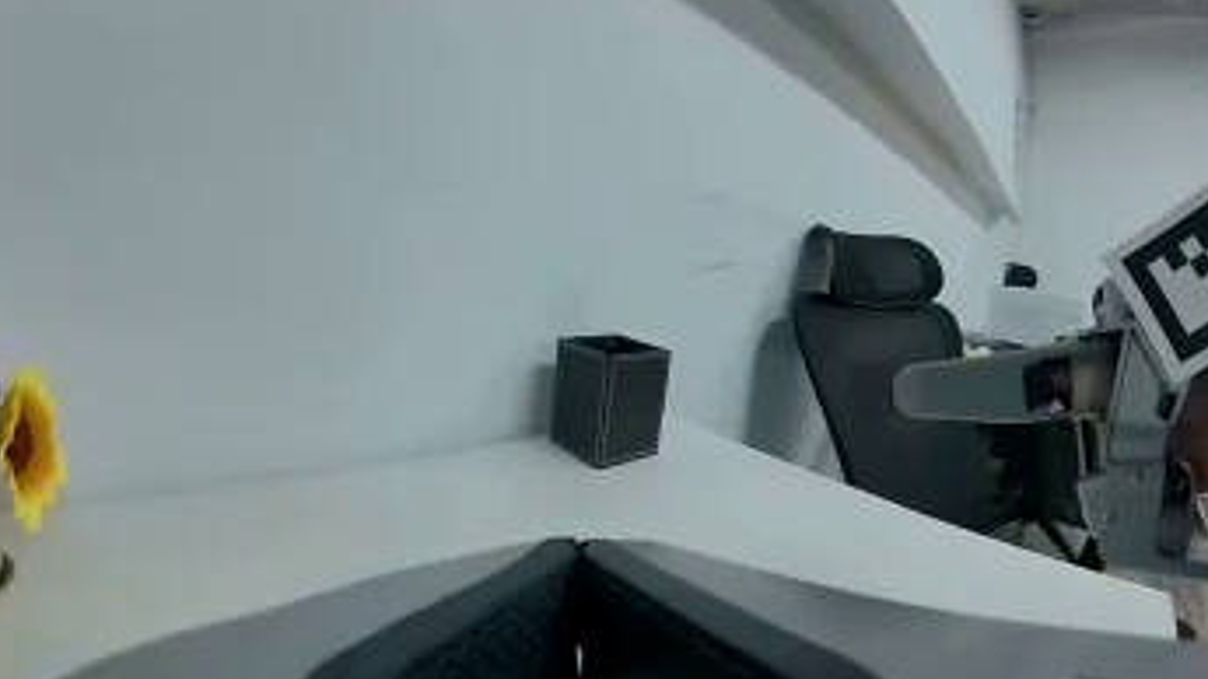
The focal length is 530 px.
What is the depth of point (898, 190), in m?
1.398
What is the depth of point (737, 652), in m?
0.066
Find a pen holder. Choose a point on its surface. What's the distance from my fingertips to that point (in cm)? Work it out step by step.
Where the fingertips would meet: at (611, 531), depth ≈ 11.0 cm
Pen holder: at (611, 400), depth ≈ 50.5 cm
Forward = object depth - fingertip depth = 50.5 - 11.0 = 39.5 cm
Right of the fingertips ≈ 2.7 cm
Down from the fingertips ≈ 5.6 cm
Total distance = √(forward² + right² + down²) = √(39.5² + 2.7² + 5.6²) = 40.0 cm
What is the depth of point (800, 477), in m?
0.518
